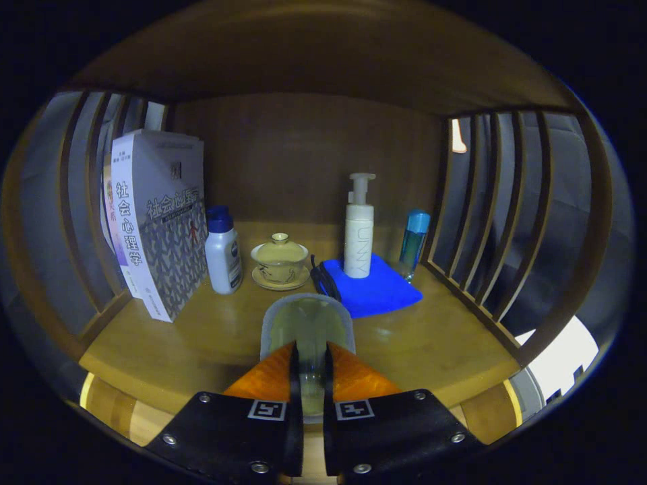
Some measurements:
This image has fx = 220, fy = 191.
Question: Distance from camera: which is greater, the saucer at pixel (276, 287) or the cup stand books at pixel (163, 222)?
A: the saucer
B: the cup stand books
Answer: A

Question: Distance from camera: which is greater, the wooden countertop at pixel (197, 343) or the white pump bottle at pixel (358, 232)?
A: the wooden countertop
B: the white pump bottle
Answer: B

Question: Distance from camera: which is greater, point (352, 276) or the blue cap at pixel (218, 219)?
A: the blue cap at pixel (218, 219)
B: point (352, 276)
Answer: B

